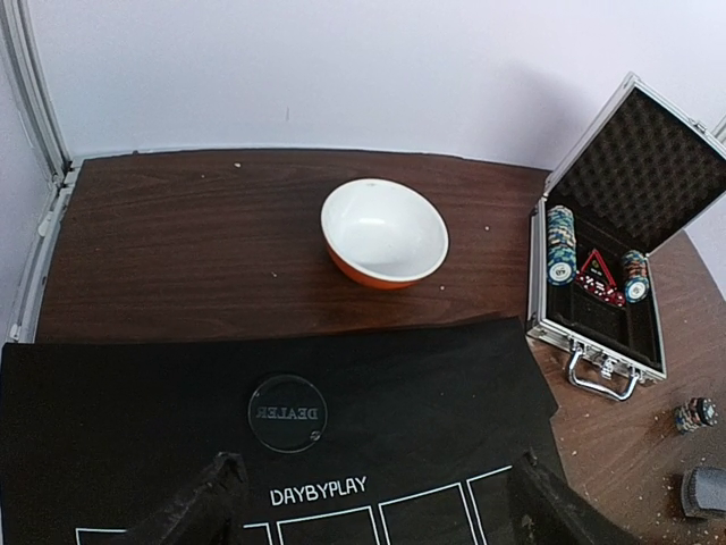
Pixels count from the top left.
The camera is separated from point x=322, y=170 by 17.2 inches.
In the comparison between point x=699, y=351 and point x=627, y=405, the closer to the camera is point x=627, y=405.
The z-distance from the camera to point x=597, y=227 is 18.4 inches.
